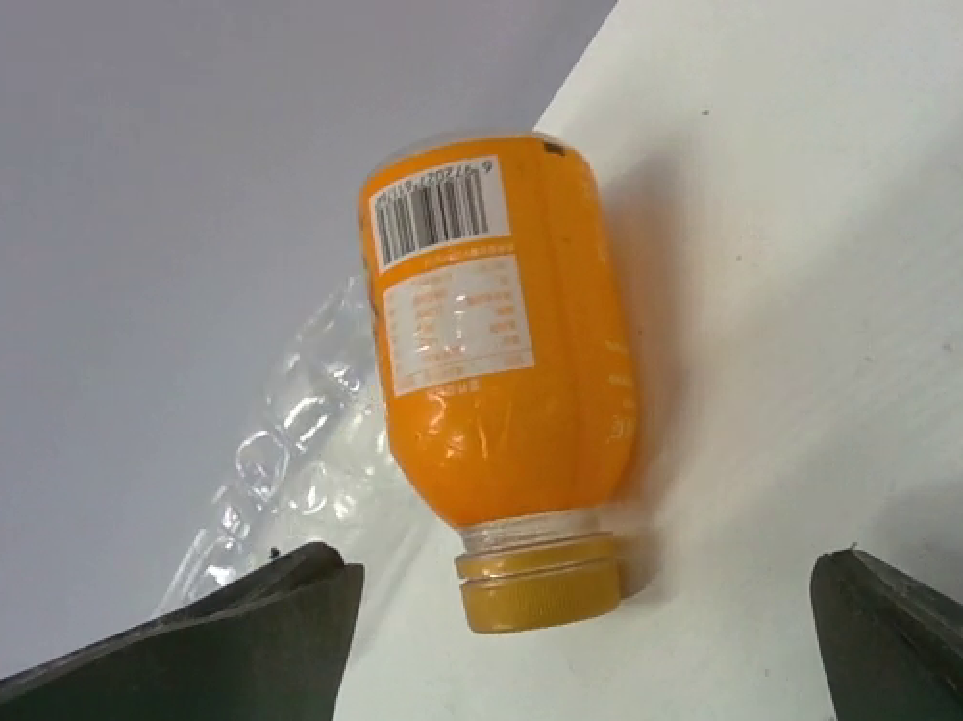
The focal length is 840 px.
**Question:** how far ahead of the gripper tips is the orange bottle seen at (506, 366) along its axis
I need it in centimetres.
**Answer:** Approximately 5.4 cm

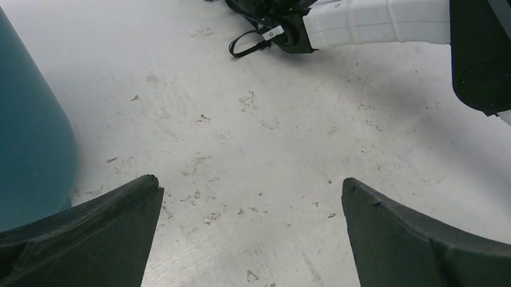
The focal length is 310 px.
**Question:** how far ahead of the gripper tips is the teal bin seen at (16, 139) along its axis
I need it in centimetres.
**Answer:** Approximately 5.9 cm

